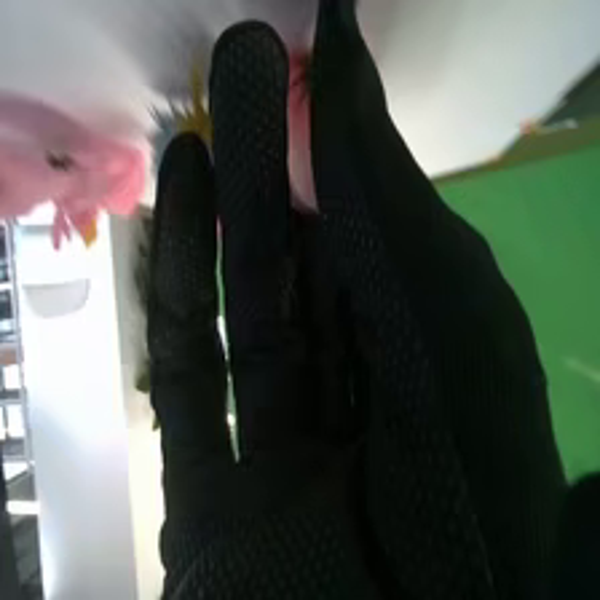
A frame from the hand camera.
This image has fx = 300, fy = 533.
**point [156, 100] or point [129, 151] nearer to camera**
Point [156, 100].

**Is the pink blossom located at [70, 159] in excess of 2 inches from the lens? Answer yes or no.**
Yes.

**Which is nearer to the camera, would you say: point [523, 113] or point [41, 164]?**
Point [41, 164].

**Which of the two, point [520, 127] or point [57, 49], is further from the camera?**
Point [520, 127].

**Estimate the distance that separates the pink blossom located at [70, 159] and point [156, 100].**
1.9 inches.

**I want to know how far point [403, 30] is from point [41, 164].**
6.1 inches.

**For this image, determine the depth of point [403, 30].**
4.6 inches.

